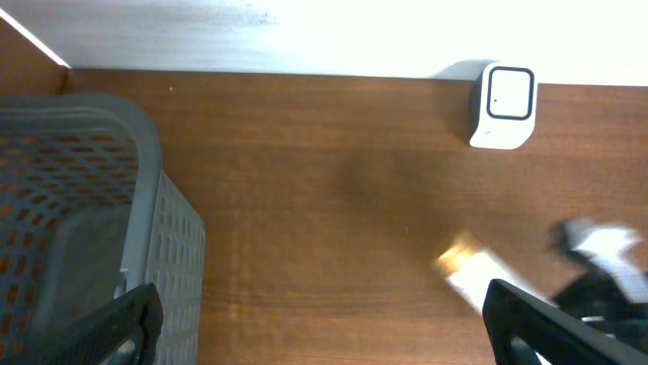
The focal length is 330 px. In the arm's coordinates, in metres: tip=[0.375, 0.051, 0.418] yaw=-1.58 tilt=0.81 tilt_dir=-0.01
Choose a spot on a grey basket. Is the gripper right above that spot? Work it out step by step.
Grey basket: at (82, 171)
Where the gripper would land: (322, 303)
Offset right in the image ≈ -0.299 m
Offset up in the image ≈ 0.148 m
Image right, in the arm's axes = (cos(yaw), sin(yaw)) = (cos(-1.58), sin(-1.58)) = (-0.009, -1.000)
Image up, in the arm's axes = (-sin(yaw), cos(yaw)) = (1.000, -0.009)
Move = offset right × image right + offset up × image up = -0.299 × (-0.009, -1.000) + 0.148 × (1.000, -0.009) = (0.151, 0.298) m
New position = tip + move = (0.375, 0.051) + (0.151, 0.298) = (0.526, 0.349) m
Length of the move = √(0.151² + 0.298²) = 0.334 m
Lined up (within 0.02 m)? 0.334 ≥ 0.02, so no
